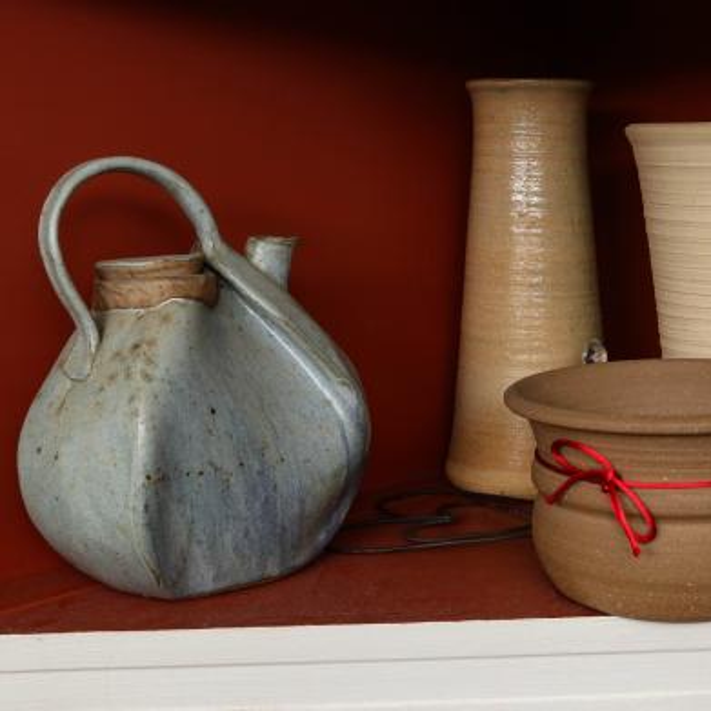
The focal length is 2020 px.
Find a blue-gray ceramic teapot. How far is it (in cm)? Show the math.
Pixel: (190, 415)
Endpoints: (146, 160), (219, 590)
Size in the image = sqrt((219 - 146)^2 + (590 - 160)^2) = 436 px
Real size: about 23.7 cm
Distance = focal length * real size / size in the image = 2020 * 23.7 / 436 = 109.8 cm
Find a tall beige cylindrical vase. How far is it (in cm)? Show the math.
Pixel: (520, 270)
Endpoints: (495, 491), (542, 80)
Size in the image = sqrt((542 - 495)^2 + (491 - 80)^2) = 414 px
Real size: about 26.4 cm
Distance = focal length * real size / size in the image = 2020 * 26.4 / 414 = 128.8 cm
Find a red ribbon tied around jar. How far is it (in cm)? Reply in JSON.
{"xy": [630, 488], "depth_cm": 106.6}
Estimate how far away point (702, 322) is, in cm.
122.1
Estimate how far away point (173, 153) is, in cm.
119.1
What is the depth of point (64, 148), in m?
1.137
